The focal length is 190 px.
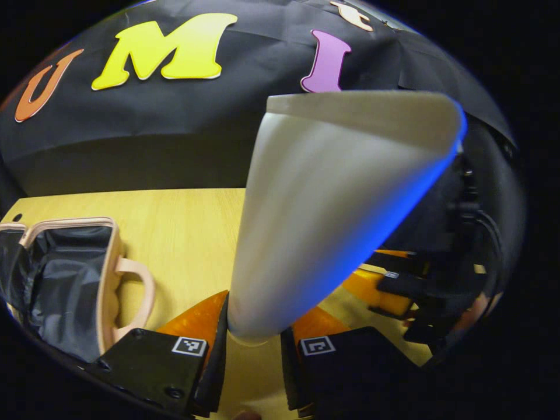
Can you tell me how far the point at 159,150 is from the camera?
332mm

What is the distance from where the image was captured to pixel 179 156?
1.203ft

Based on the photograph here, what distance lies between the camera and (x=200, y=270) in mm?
262

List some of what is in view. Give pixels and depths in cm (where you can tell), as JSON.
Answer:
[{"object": "small peach suitcase", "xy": [60, 273]}, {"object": "white squeeze tube", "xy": [328, 210]}, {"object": "wooden bench", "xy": [177, 233], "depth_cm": 31.4}]

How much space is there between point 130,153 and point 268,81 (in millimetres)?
378

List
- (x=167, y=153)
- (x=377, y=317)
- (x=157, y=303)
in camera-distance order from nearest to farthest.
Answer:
(x=157, y=303) → (x=377, y=317) → (x=167, y=153)

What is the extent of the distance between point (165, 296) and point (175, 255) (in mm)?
89

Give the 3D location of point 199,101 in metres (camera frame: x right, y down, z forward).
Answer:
(-0.165, -0.269, 0.305)

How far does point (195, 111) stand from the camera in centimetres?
31.5

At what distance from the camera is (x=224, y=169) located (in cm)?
44.5

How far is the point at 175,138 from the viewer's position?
1.096 feet

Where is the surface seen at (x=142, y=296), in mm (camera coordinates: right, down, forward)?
(-187, 140, 178)

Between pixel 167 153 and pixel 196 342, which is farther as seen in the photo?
pixel 167 153

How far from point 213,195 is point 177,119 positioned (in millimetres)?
237

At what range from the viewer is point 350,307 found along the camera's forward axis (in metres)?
0.26

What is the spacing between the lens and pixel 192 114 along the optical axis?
1.037ft

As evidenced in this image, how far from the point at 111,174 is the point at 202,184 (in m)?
0.25

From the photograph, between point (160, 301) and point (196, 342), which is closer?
point (196, 342)
